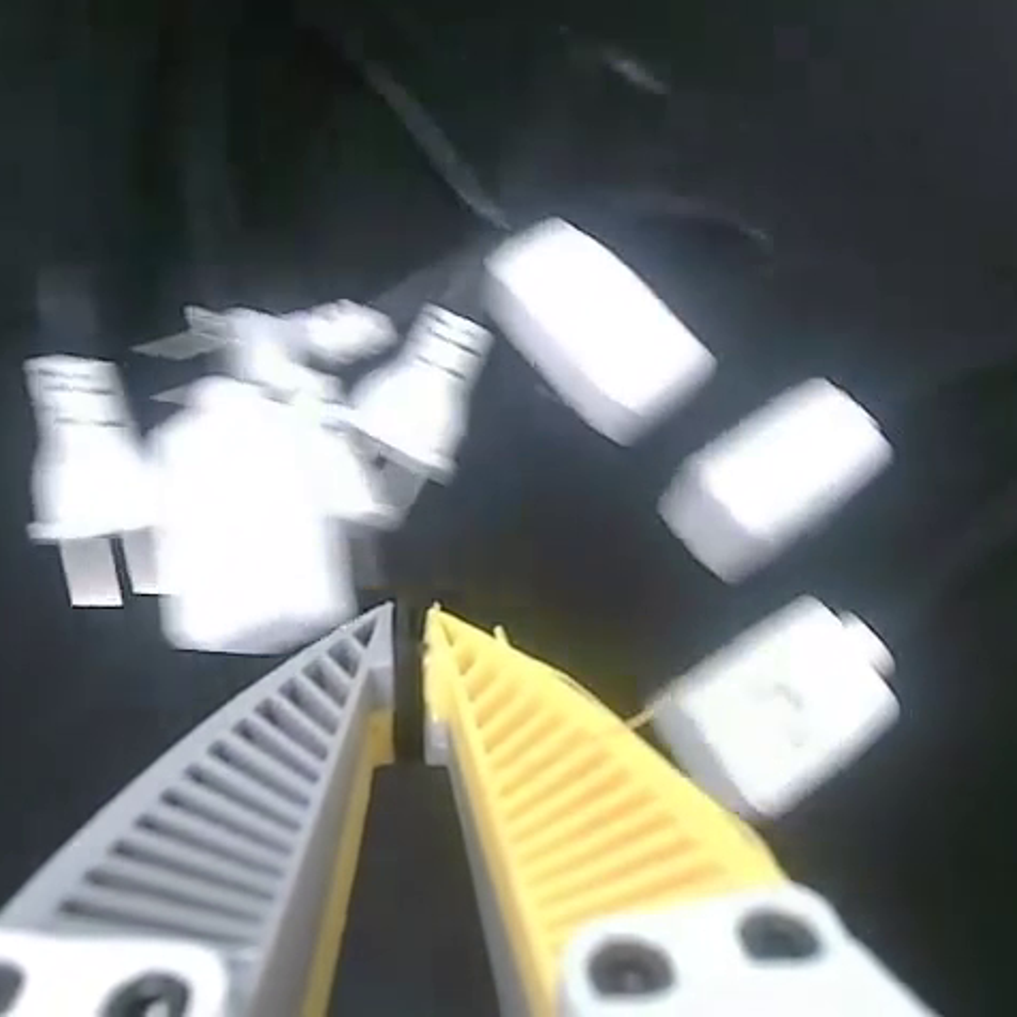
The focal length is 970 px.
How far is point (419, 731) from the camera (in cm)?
12.0
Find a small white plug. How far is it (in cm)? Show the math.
Pixel: (783, 471)
Endpoints: (684, 542), (862, 409)
Span in pixels = √((862 − 684)² + (542 − 409)²) = 222 px
True span ≈ 5.3 cm
Distance from the camera = focal length × true span ÷ span in pixels = 970 × 5.3 ÷ 222 = 23.2 cm
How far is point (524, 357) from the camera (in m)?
0.253
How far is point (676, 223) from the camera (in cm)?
28.1
